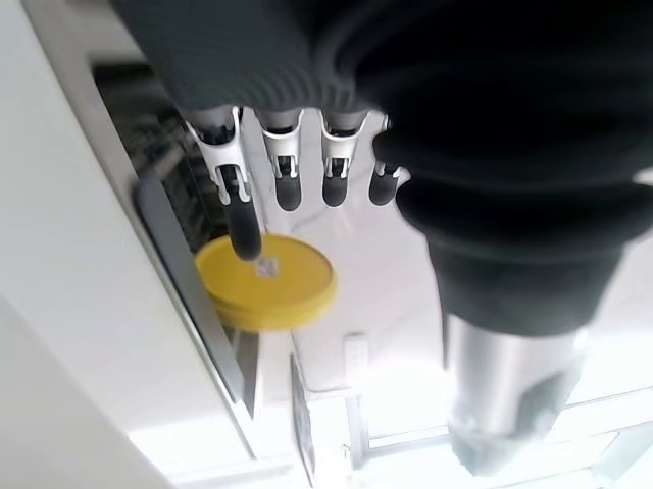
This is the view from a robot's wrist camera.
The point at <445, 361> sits 9.0 centimeters from the camera.
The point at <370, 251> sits 82.3 centimeters from the camera.
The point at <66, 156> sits 11.6 centimeters from the camera.
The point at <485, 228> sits 6.1 centimeters from the camera.
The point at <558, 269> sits 6.1 centimeters from the camera.
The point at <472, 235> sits 6.2 centimeters from the camera.
